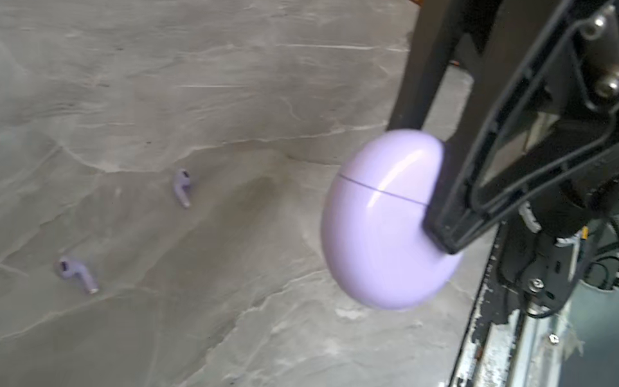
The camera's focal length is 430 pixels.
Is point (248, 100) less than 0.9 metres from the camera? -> yes
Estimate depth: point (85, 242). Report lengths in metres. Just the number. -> 0.370
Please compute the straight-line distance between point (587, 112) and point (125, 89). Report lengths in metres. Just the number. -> 0.429
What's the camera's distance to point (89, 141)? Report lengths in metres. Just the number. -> 0.421
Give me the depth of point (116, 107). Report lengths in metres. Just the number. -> 0.445
